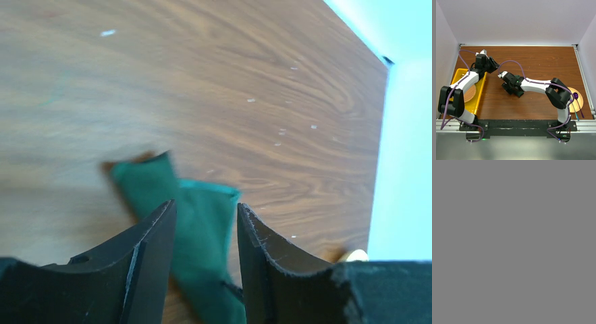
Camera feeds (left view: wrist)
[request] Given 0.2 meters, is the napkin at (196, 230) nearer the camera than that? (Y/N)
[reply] N
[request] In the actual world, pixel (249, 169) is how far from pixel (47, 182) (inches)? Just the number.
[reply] 9.4
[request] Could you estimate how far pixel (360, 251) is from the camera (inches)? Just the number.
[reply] 23.4
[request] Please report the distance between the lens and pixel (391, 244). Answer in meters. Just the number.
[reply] 0.703
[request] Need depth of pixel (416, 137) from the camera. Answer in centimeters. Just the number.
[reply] 68.4
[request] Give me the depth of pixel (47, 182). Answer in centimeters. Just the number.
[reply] 20.9
